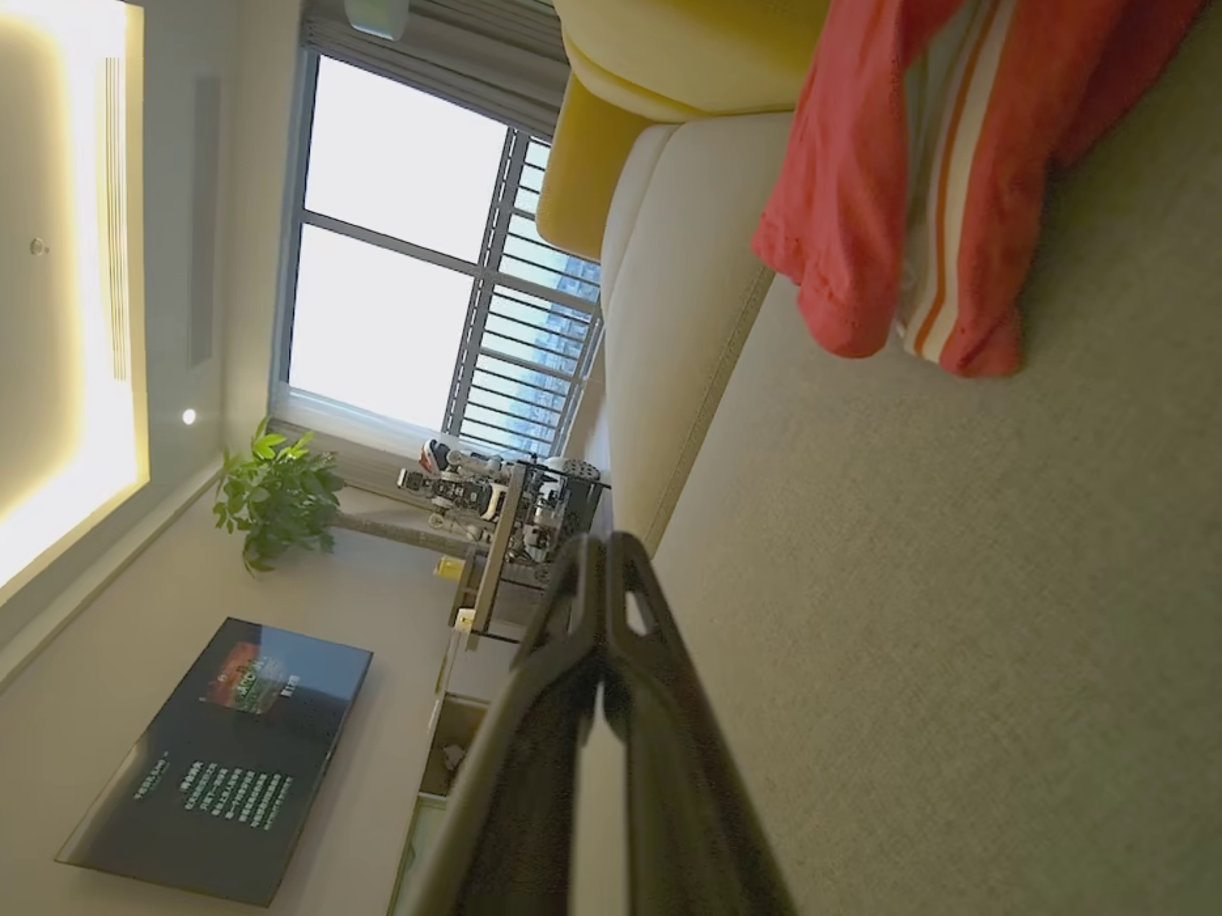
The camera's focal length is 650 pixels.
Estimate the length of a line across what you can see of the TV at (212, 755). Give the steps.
True span ≈ 74.8 cm
Opposite edges: (147, 729), (314, 797)
Span in the image = √((314 − 147)² + (797 − 729)²) = 180 px
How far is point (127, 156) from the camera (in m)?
2.604
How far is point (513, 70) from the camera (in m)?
3.293
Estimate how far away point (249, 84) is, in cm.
337.3
